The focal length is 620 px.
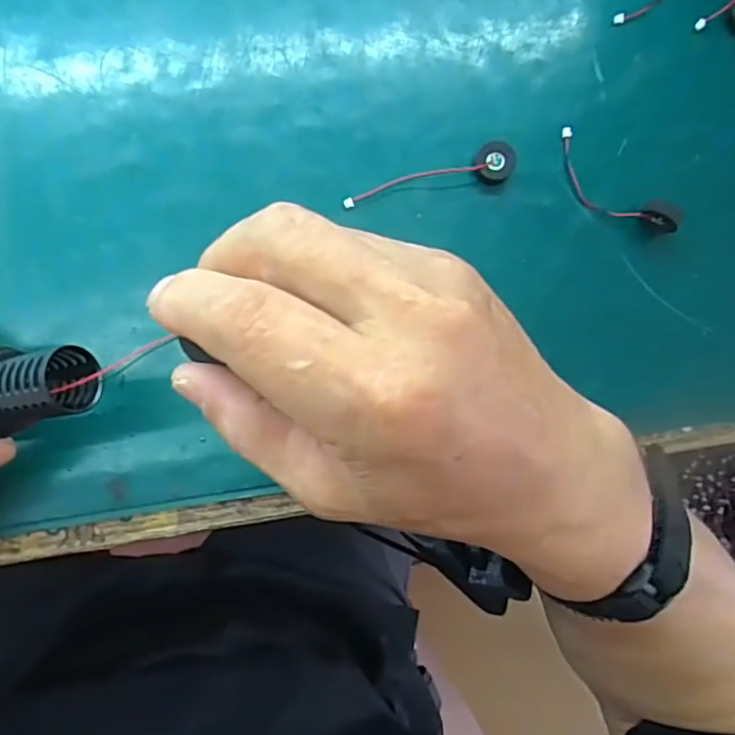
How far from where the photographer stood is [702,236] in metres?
0.360

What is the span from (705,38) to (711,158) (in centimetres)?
6.8

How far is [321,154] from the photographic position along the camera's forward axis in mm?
320

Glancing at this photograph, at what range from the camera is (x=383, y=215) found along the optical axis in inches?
12.80

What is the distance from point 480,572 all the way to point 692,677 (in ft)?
0.330

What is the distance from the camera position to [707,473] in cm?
85.1

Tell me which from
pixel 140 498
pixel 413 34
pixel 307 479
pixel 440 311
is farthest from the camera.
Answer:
pixel 413 34

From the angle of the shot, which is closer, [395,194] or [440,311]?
[440,311]

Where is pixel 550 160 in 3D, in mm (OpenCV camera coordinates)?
(100, -114, 342)

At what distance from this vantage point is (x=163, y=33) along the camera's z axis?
12.28 inches

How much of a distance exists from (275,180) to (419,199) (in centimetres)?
7.5

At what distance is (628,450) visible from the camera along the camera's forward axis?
0.212 meters

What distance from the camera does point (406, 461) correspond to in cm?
15.5

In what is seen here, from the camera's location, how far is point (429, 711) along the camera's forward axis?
483 mm

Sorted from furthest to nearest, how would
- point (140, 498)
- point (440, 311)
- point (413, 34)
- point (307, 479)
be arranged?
1. point (413, 34)
2. point (140, 498)
3. point (307, 479)
4. point (440, 311)

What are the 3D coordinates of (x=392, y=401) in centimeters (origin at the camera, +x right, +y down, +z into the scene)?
(0.6, 0.8, 14.4)

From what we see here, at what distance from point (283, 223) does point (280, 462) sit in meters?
0.069

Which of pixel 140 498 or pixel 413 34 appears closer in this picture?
pixel 140 498

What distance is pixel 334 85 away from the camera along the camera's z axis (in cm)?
32.4

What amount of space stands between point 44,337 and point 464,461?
0.223 meters

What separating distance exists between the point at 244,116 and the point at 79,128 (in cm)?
7.9

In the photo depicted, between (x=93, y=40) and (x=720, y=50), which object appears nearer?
(x=93, y=40)

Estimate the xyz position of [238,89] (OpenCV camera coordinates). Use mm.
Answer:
(-65, -140, 314)
